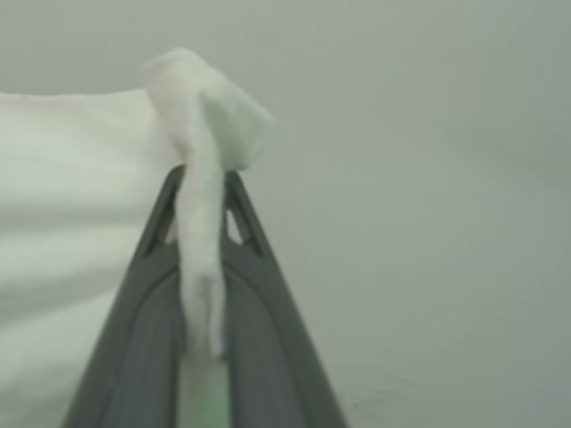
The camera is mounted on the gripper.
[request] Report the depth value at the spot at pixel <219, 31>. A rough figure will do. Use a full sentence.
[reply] The camera is separated from the spot at pixel <219, 31> by 452 mm.
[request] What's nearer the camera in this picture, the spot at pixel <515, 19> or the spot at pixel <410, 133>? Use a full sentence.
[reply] Of the two, the spot at pixel <515, 19> and the spot at pixel <410, 133>, the one nearest the camera is the spot at pixel <515, 19>.
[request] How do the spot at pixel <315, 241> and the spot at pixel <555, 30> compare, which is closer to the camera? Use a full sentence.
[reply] Between the spot at pixel <555, 30> and the spot at pixel <315, 241>, the nearer to the camera turns out to be the spot at pixel <555, 30>.
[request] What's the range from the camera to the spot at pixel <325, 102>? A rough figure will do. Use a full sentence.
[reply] Relative to the camera, the spot at pixel <325, 102> sits at a depth of 505 mm.
